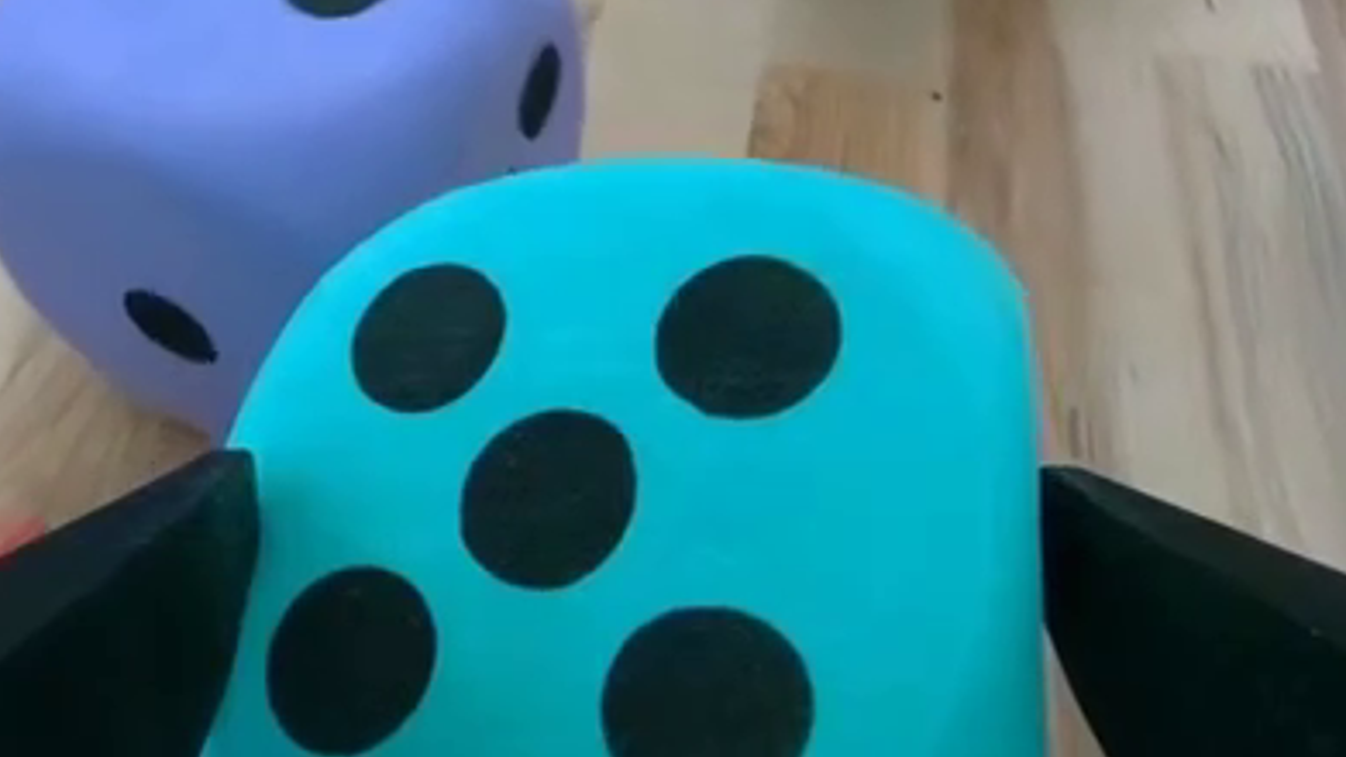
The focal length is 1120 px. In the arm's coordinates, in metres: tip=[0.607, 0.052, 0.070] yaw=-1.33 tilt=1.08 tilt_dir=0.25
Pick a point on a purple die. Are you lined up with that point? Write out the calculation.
Purple die: pixel (249, 101)
Spot straight below the gripper: (646, 502)
Error right in the picture ≈ -0.050 m
Error up in the picture ≈ 0.065 m
Picture right, in the arm's axes = (cos(yaw), sin(yaw)) = (cos(-1.33), sin(-1.33)) = (0.238, -0.971)
Picture up, in the arm's axes = (-sin(yaw), cos(yaw)) = (0.971, 0.238)
Move = error right × picture right + error up × picture up = -0.050 × (0.238, -0.971) + 0.065 × (0.971, 0.238) = (0.051, 0.064) m
Target = tip + move = (0.607, 0.052) + (0.051, 0.064) = (0.658, 0.116) m
Length of the move = √(0.051² + 0.064²) = 0.082 m
Lined up (within 0.02 m)? 0.082 ≥ 0.02, so no
